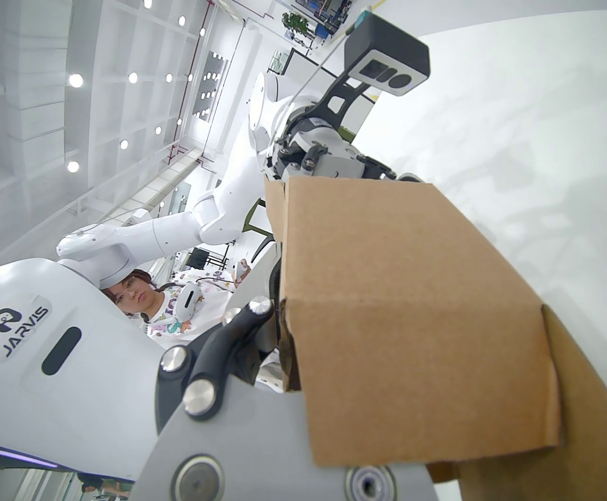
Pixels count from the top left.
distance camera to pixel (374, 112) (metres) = 0.54
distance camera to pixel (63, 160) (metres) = 3.76
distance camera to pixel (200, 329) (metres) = 0.86
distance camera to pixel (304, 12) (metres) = 3.71
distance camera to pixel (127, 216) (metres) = 5.16
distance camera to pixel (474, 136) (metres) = 0.27
